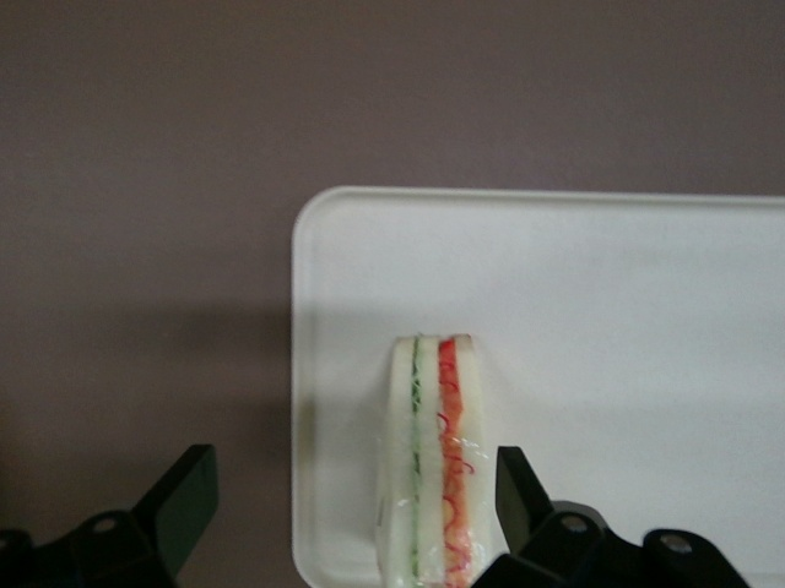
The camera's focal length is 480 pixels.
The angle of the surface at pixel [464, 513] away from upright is 54 degrees.
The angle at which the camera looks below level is 85 degrees.
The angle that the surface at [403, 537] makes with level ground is 33 degrees.
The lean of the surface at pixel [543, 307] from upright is 90 degrees.
